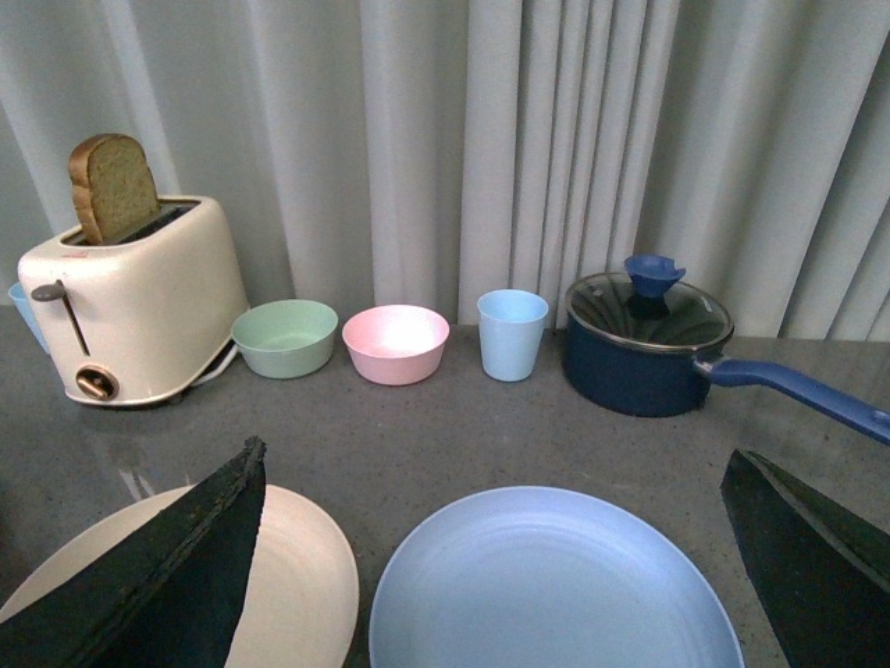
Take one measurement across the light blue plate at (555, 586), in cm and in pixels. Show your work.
Physical span ≈ 21.2 cm
Opposite edges: (381, 576), (702, 576)
Span in the image = 702 - 381 = 321 px
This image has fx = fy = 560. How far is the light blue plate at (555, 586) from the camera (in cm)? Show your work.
Depth = focal length · physical span / span in the image = 560 · 21.2 / 321 = 37.0 cm
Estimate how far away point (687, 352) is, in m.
0.515
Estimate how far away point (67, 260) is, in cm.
48.3
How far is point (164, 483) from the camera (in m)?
0.479
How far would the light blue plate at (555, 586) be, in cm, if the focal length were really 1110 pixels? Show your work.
Depth = focal length · physical span / span in the image = 1110 · 21.2 / 321 = 73.3 cm
